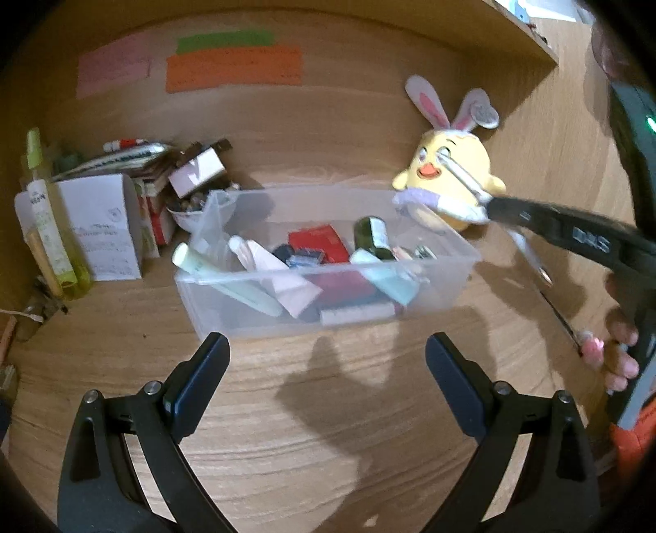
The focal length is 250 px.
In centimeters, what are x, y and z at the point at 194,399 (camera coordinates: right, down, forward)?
(-4.7, 4.7, 7.0)

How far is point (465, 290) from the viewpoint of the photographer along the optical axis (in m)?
0.284

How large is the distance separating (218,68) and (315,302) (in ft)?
1.155

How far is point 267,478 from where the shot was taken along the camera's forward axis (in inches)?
4.47

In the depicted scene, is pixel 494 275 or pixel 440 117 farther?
pixel 440 117

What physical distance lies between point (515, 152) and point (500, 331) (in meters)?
0.291

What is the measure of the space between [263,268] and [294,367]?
0.337ft

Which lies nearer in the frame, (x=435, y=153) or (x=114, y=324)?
(x=114, y=324)

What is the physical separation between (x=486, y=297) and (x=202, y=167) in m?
0.402

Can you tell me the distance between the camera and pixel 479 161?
0.308 m

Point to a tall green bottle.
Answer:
(45, 229)

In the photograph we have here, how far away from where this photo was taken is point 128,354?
0.542ft

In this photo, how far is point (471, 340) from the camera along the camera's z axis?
0.218 metres

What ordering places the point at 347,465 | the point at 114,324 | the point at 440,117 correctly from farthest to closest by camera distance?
the point at 440,117, the point at 114,324, the point at 347,465

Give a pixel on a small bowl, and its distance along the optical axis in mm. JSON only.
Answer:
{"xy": [189, 217], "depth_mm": 280}

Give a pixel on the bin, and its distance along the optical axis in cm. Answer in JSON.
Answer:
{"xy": [451, 279], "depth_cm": 21.7}

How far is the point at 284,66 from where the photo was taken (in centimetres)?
28.4

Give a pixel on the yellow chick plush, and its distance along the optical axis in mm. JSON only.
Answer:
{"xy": [462, 160], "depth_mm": 312}

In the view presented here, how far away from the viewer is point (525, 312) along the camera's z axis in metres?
0.252

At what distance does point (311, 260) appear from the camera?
234 mm

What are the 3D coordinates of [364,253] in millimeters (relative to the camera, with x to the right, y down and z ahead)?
(37, -11, 251)

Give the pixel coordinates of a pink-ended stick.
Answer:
(591, 348)
